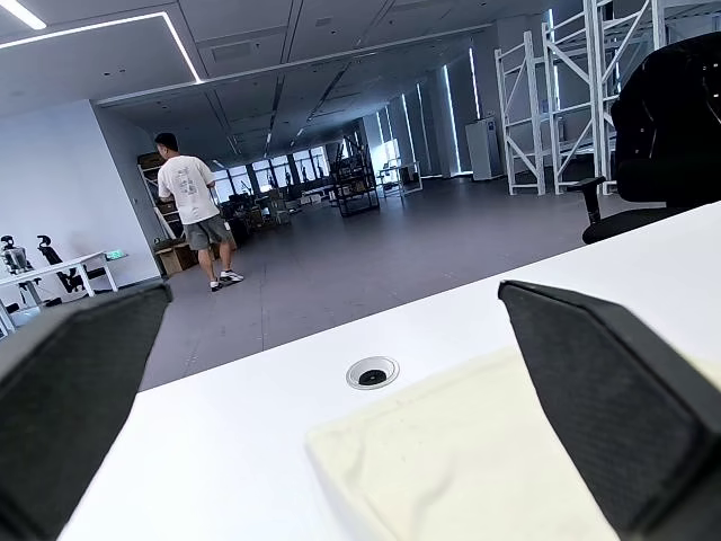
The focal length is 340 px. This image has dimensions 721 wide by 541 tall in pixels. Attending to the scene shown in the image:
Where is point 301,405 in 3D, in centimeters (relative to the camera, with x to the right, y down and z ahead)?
(-6.5, 13.7, 38.9)

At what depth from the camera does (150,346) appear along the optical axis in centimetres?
8.7

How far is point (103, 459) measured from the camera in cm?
6.7

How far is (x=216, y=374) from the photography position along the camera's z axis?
0.509 meters

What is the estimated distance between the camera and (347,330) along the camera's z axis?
0.551m

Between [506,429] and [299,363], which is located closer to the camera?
[506,429]

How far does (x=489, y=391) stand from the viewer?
0.335 metres

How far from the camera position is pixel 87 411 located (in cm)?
6.3

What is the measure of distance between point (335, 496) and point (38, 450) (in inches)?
9.81

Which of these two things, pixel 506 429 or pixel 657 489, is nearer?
pixel 657 489

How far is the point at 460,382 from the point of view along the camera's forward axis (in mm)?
361

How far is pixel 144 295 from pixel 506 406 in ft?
1.024

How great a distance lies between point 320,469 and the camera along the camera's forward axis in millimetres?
288

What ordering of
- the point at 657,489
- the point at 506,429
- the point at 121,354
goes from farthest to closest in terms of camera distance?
the point at 506,429
the point at 121,354
the point at 657,489

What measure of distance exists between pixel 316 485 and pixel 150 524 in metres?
0.136

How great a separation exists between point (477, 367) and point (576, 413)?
33.2 centimetres

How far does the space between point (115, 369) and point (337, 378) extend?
1.208 ft

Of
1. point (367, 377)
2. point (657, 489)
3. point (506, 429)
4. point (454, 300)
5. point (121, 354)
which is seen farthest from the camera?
point (454, 300)

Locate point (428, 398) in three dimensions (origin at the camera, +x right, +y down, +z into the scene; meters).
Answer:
(0.071, 0.115, 0.347)

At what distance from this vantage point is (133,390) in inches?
3.13

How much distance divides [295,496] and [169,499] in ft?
0.386

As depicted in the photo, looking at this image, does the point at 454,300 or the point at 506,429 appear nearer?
the point at 506,429

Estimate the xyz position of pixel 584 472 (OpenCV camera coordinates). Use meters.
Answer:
(0.043, 0.036, 0.065)
